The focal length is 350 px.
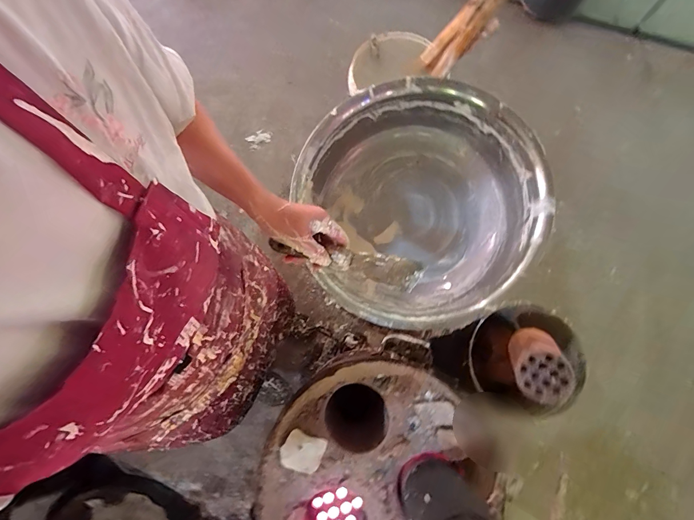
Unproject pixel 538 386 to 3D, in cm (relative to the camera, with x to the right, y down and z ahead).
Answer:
(37.3, 24.5, 67.8)

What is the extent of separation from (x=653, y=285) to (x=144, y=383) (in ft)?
6.023

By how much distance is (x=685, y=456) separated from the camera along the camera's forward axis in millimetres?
1282

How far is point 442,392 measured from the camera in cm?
56.2

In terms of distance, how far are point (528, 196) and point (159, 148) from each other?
709mm

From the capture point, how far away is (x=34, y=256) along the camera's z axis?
0.187 meters

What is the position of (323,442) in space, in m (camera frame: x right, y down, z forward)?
(-0.037, 0.293, 0.561)

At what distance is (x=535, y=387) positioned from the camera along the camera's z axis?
67.9cm

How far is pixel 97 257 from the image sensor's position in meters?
0.222

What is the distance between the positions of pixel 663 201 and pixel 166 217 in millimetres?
1888

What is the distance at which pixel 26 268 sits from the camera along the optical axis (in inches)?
7.26

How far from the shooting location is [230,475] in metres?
1.285

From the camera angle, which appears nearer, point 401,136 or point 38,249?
point 38,249

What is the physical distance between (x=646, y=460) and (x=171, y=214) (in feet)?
5.785

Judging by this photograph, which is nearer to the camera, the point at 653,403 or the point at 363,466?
the point at 363,466

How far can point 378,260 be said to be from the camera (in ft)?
1.611

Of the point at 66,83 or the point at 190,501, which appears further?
the point at 190,501

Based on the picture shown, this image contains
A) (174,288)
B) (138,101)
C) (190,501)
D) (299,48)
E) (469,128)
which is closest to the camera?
(138,101)

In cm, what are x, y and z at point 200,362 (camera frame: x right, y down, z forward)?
(-17.9, 12.6, 42.7)

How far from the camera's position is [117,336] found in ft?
0.747

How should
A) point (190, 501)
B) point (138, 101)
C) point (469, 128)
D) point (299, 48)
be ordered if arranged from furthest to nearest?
point (299, 48), point (190, 501), point (469, 128), point (138, 101)

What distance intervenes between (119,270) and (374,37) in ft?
3.118

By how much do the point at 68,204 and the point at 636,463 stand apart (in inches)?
70.87
